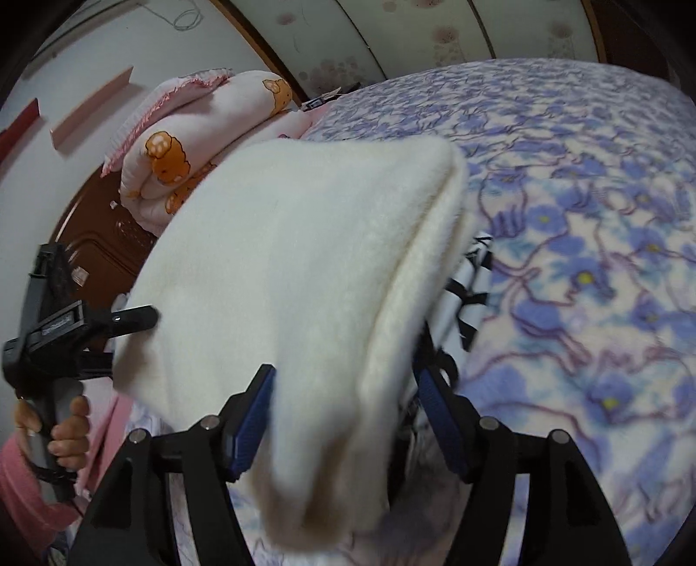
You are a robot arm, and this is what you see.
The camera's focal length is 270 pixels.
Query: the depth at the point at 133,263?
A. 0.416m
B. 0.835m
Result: B.
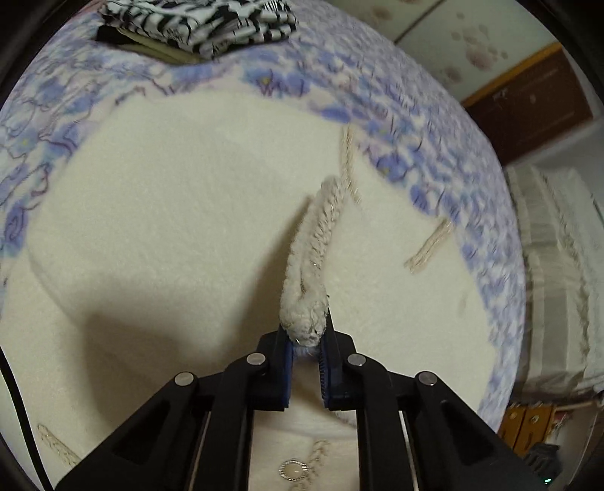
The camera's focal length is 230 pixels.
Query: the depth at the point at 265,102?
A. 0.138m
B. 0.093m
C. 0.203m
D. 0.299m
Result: C.
